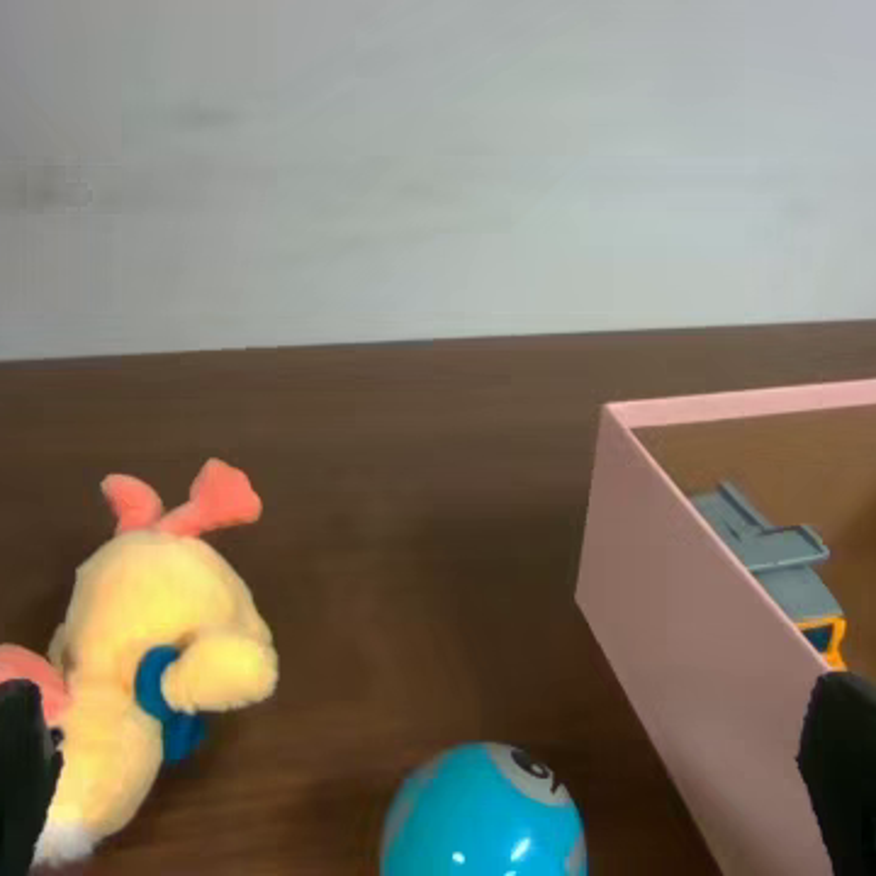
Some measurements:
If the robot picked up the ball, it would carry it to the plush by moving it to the left in the frame.
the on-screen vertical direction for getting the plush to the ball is down
